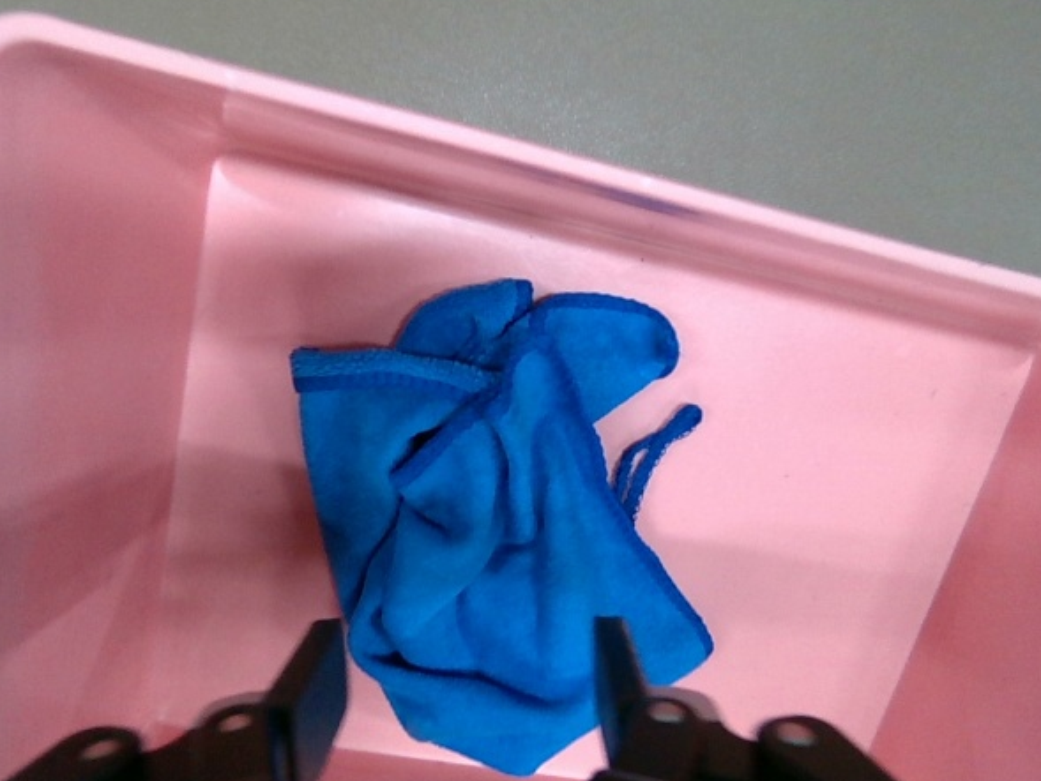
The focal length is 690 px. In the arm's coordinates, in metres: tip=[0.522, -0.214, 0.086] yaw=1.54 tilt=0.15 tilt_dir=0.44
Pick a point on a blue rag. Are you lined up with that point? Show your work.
Blue rag: at (476, 522)
Spot straight below the gripper: (464, 546)
Error right in the image ≈ 0.004 m
Error up in the image ≈ 0.008 m
Image right, in the arm's axes = (cos(yaw), sin(yaw)) = (cos(1.54), sin(1.54)) = (0.031, 1.000)
Image up, in the arm's axes = (-sin(yaw), cos(yaw)) = (-1.000, 0.031)
Move = error right × image right + error up × image up = 0.004 × (0.031, 1.000) + 0.008 × (-1.000, 0.031) = (-0.008, 0.004) m
Goal = tip + move = (0.522, -0.214) + (-0.008, 0.004) = (0.514, -0.210) m
Distance to move = √((-0.008)² + 0.004²) = 0.009 m
Lined up (within 0.02 m)? 0.009 < 0.02, so yes
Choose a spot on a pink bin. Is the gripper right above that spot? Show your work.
Pink bin: at (174, 219)
Spot straight below the gripper: (464, 546)
Error right in the image ≈ -0.082 m
Error up in the image ≈ 0.101 m
Image right, in the arm's axes = (cos(yaw), sin(yaw)) = (cos(1.54), sin(1.54)) = (0.031, 1.000)
Image up, in the arm's axes = (-sin(yaw), cos(yaw)) = (-1.000, 0.031)
Move = error right × image right + error up × image up = -0.082 × (0.031, 1.000) + 0.101 × (-1.000, 0.031) = (-0.104, -0.079) m
Goal = tip + move = (0.522, -0.214) + (-0.104, -0.079) = (0.418, -0.293) m
Distance to move = √((-0.104)² + (-0.079)²) = 0.131 m
Lined up (within 0.02 m)? 0.131 ≥ 0.02, so no
